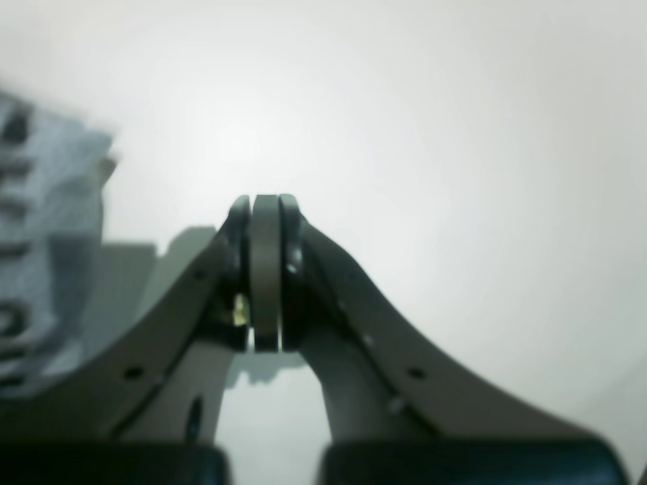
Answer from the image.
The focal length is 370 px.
The range from the camera to point x=630, y=128 is three hundred three millimetres.
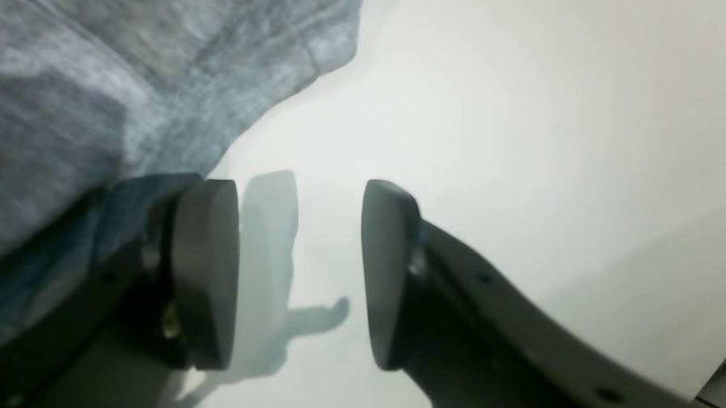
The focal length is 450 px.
The range from the camera to point x=86, y=100 is ninety-three millimetres.
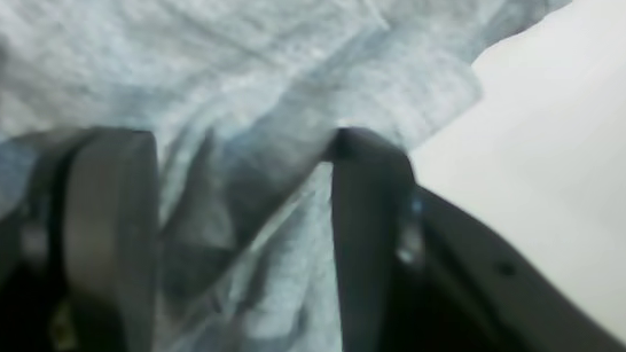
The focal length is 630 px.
The range from the camera to point x=603, y=292 is two hundred fifty-seven millimetres.
